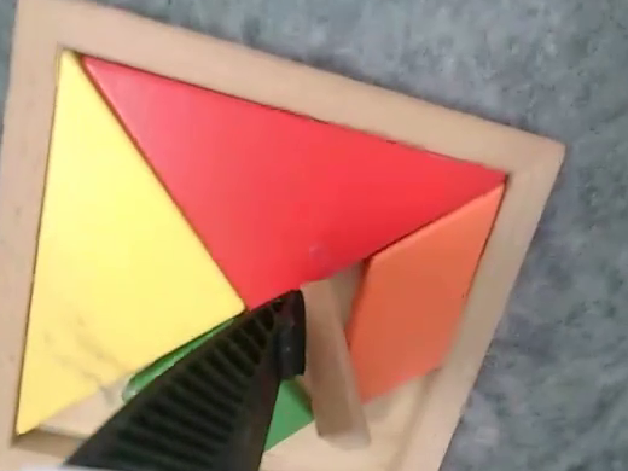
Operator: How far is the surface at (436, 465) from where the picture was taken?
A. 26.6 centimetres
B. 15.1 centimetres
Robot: B
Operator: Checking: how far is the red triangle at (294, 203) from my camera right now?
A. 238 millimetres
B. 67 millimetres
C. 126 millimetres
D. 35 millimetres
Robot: C
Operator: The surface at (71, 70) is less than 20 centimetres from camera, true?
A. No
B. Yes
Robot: B
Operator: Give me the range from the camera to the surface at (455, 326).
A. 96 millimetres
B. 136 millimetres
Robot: B
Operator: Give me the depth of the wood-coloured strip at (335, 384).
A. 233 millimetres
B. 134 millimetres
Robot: B
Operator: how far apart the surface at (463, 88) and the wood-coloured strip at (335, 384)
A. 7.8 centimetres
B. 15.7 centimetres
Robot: A
